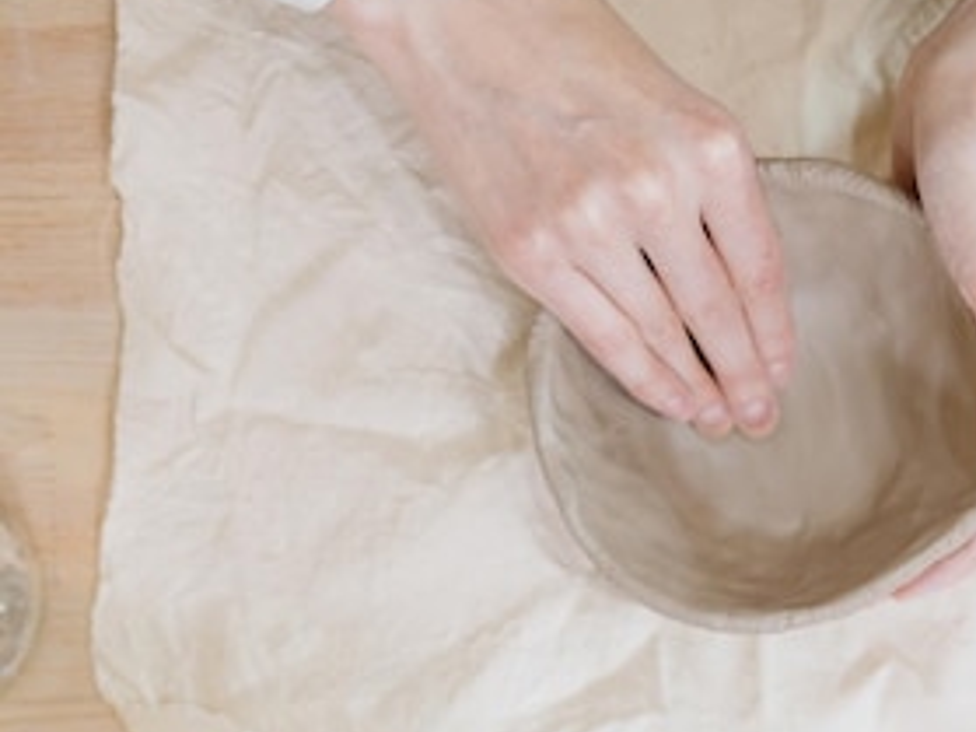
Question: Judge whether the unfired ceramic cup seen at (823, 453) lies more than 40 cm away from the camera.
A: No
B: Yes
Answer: B

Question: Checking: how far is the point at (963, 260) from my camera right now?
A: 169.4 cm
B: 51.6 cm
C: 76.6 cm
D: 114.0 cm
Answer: C

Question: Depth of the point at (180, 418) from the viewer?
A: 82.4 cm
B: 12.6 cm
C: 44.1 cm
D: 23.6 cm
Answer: A

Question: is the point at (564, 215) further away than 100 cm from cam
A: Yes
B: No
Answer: B

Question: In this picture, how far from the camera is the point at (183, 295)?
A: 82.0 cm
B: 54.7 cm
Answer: A

